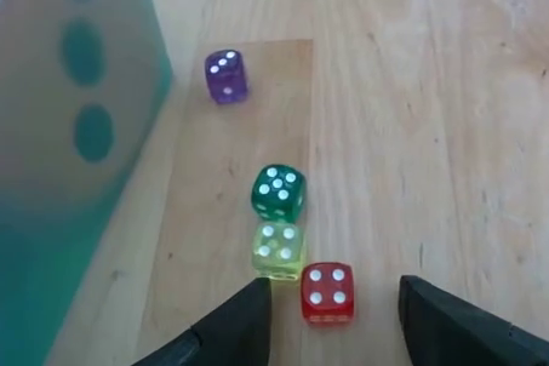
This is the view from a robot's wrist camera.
If the arm swaps the places of the red die @ 326,276 and the purple die @ 224,64, which way does the purple die @ 224,64 travel in the image, right or left? Right.
After a horizontal flip of the picture, would the red die @ 326,276 sit further to the left or right than the purple die @ 224,64? Left.
